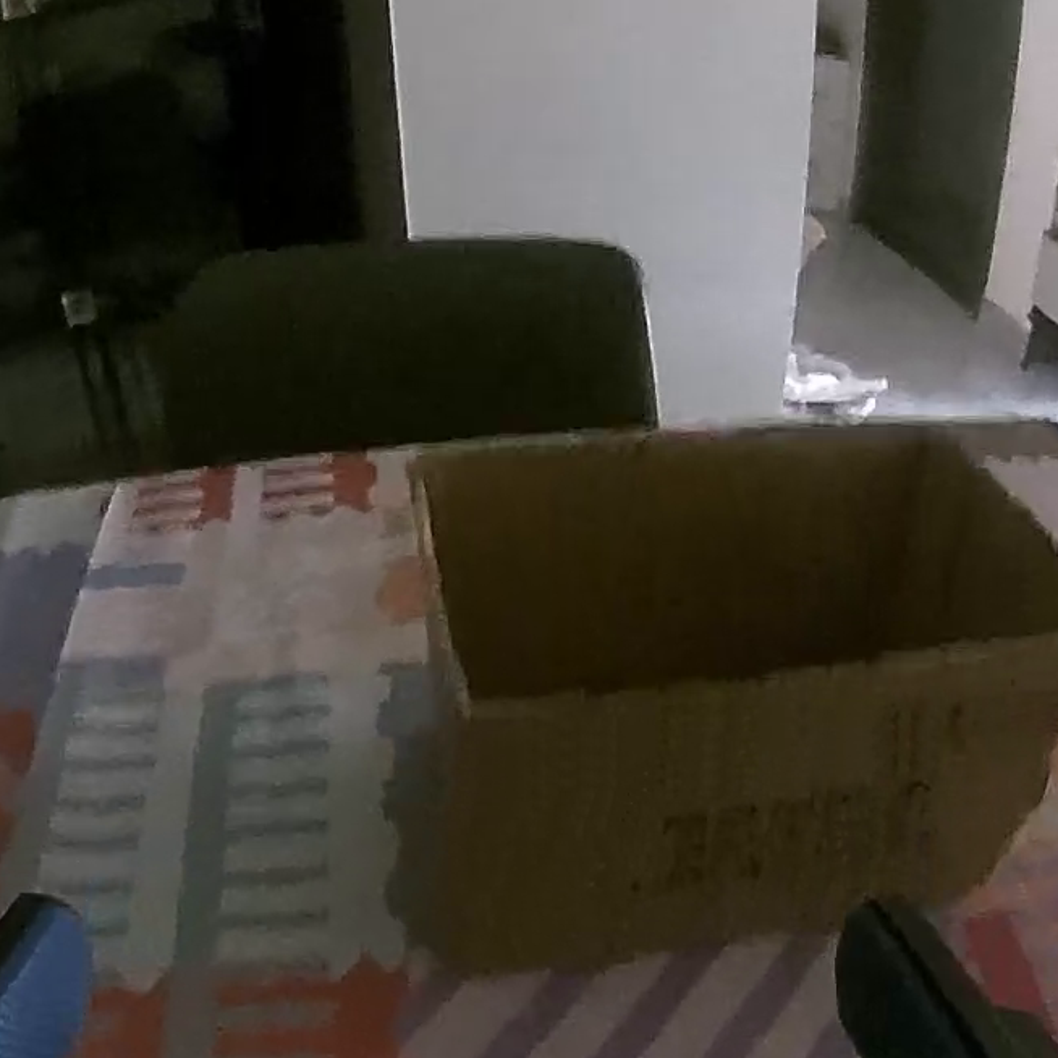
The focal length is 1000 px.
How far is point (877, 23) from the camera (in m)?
2.796
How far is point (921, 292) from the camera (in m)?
2.741
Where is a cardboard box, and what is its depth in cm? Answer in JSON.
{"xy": [793, 749], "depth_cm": 30.2}
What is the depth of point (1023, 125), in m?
2.123
